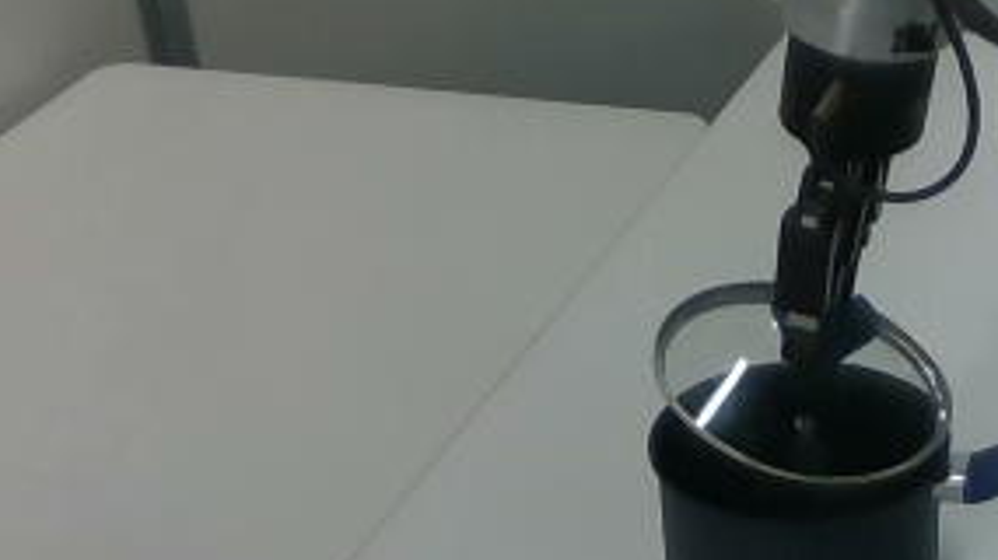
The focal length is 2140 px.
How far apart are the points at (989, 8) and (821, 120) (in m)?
0.164
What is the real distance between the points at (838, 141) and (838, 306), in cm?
14.6
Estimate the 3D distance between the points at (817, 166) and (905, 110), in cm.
5.1
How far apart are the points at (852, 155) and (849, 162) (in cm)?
0.4
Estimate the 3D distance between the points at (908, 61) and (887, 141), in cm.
4.0
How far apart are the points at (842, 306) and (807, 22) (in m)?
0.200
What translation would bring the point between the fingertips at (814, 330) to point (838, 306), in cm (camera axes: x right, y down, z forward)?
1.5, -1.6, 1.9
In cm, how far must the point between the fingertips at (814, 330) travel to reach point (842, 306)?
2.9
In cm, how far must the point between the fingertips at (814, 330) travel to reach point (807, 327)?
4.9
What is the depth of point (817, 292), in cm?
107.2
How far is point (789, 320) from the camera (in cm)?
111.1
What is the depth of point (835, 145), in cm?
104.8
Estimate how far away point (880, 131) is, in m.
1.043
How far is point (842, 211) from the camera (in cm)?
107.1
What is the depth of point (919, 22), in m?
1.003
